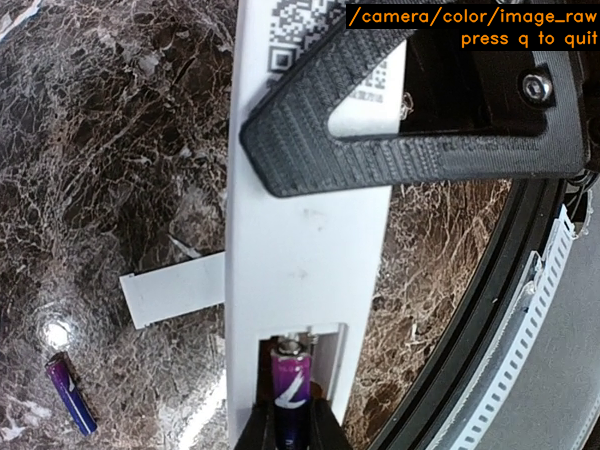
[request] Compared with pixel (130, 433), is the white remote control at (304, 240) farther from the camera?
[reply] Nope.
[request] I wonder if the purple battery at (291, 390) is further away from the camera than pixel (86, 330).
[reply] Nope.
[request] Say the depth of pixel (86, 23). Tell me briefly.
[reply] Maybe 0.135 metres.
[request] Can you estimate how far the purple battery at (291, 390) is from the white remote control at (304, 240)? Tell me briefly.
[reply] Estimated: 0.038 metres.
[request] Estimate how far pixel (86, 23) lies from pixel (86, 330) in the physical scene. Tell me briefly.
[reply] Approximately 0.159 metres.
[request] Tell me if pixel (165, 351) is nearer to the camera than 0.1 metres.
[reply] Nope.
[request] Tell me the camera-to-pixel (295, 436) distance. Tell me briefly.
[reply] The depth is 0.081 metres.
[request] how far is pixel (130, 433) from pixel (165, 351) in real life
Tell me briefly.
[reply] Estimated: 0.056 metres.
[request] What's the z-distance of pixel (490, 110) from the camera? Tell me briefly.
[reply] 0.071 metres.
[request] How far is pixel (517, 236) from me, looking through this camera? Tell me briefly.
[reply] The depth is 0.247 metres.
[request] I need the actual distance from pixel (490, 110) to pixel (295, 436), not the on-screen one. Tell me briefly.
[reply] About 0.098 metres, straight-line.
